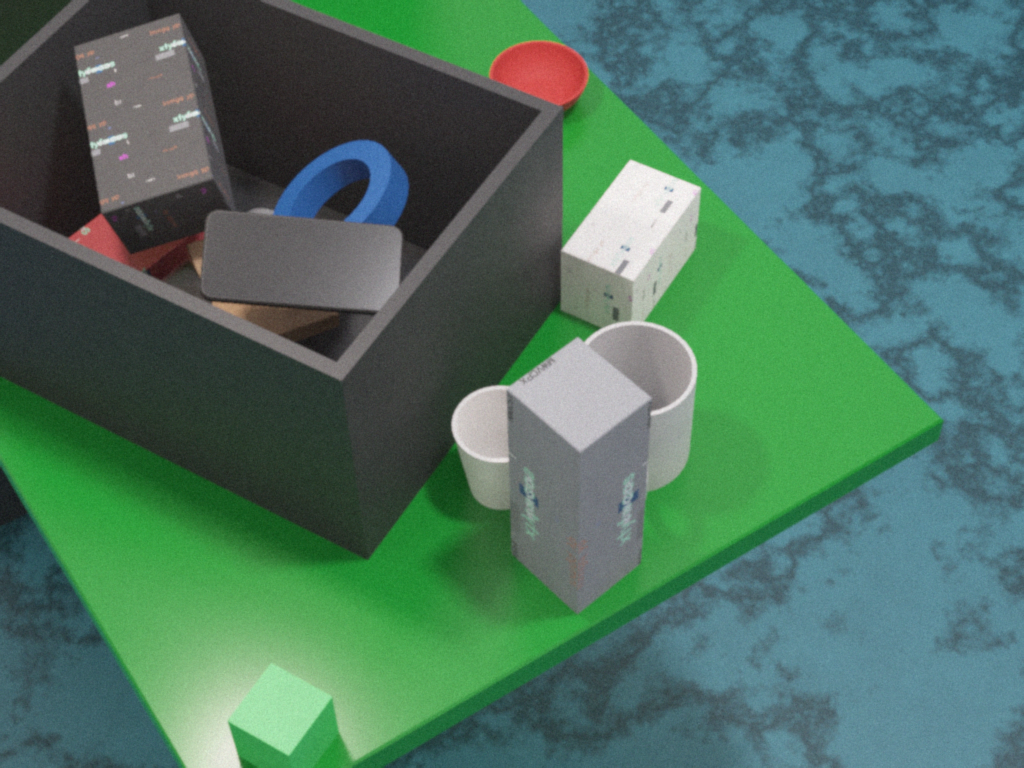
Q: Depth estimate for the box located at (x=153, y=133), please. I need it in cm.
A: 139
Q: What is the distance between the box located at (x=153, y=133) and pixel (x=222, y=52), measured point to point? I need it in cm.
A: 18
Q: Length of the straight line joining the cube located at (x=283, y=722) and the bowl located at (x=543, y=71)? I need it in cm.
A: 72
